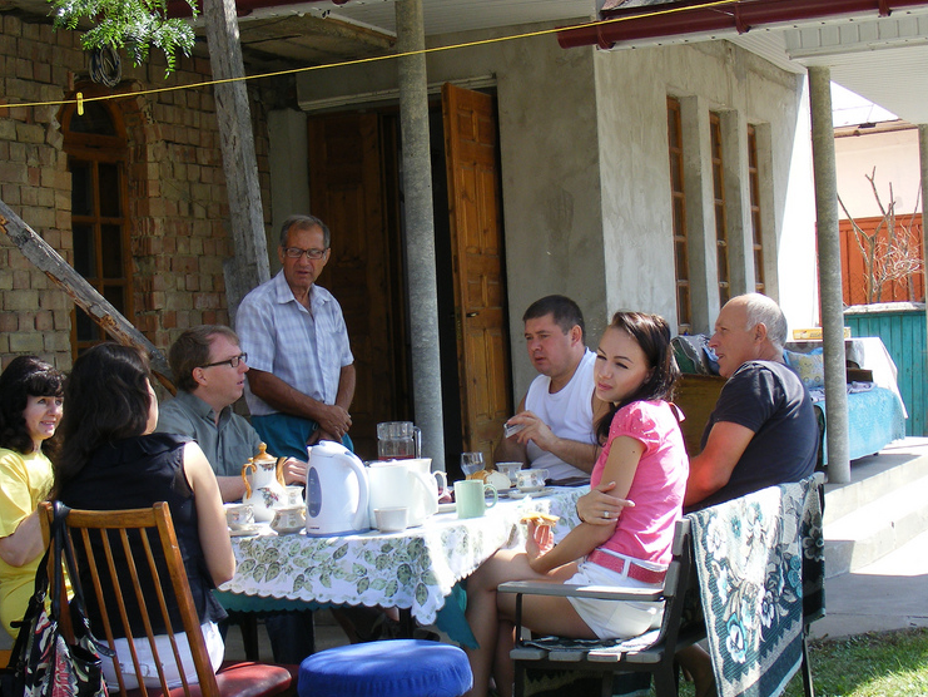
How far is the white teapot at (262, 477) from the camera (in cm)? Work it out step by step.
Opposite edges: (262, 441), (268, 522)
Actual size ≈ 26.4 cm
Size in pixels = √((268 - 262)² + (522 - 441)²) = 81 px
Focal length ≈ 1230 px
Distance from the camera = focal length × actual size / size in pixels = 1230 × 26.4 / 81 = 400.9 cm
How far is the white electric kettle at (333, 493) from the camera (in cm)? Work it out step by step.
Opposite edges: (335, 441), (335, 534)
Actual size ≈ 26.9 cm
Size in pixels = 534 - 441 = 93 px
Distance from the camera = focal length × actual size / size in pixels = 1230 × 26.9 / 93 = 355.8 cm
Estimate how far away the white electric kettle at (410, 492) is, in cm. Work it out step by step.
Opposite edges: (368, 480), (443, 480)
Actual size ≈ 22.1 cm
Size in pixels = 443 - 368 = 75 px
Distance from the camera = focal length × actual size / size in pixels = 1230 × 22.1 / 75 = 362.4 cm
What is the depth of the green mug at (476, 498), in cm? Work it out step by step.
Opposite edges: (455, 498), (498, 498)
Actual size ≈ 13.3 cm
Size in pixels = 498 - 455 = 43 px
Distance from the camera = focal length × actual size / size in pixels = 1230 × 13.3 / 43 = 380.4 cm
